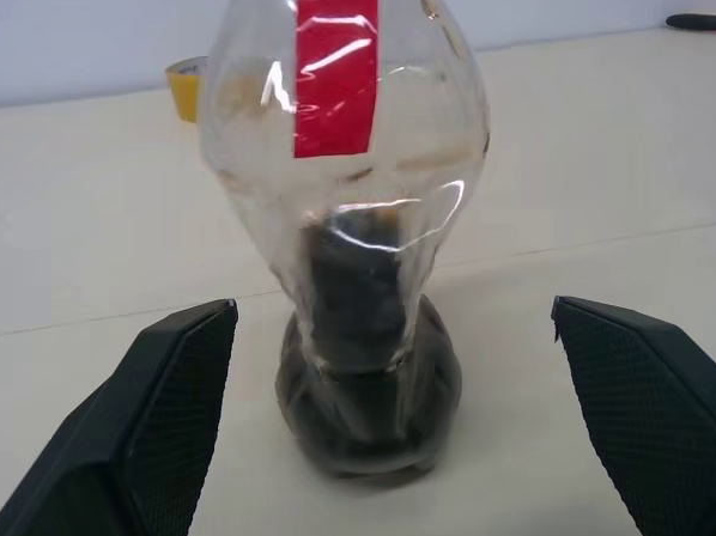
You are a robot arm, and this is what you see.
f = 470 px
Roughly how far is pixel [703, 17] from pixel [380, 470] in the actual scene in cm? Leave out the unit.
67.7

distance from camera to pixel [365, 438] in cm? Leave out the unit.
11.7

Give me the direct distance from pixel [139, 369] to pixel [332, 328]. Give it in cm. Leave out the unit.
4.0

